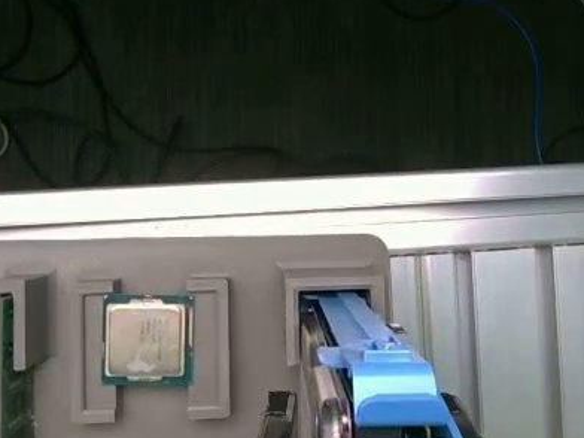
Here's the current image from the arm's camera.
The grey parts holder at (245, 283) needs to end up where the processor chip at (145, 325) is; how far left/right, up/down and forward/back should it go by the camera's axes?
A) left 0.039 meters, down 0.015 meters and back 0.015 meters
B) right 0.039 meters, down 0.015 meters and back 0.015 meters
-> A)
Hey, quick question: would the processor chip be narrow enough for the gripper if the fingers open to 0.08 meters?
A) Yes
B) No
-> A)
